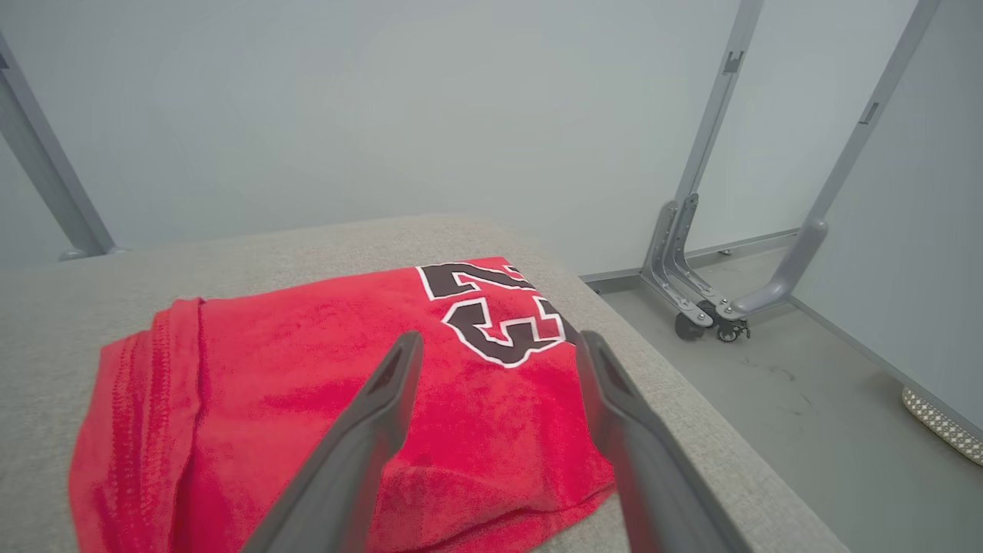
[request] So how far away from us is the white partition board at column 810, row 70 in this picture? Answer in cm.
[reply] 74.0 centimeters, roughly.
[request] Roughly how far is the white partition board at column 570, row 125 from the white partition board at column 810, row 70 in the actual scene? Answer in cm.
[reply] 55.3 centimeters or so.
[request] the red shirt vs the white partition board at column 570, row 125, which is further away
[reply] The white partition board.
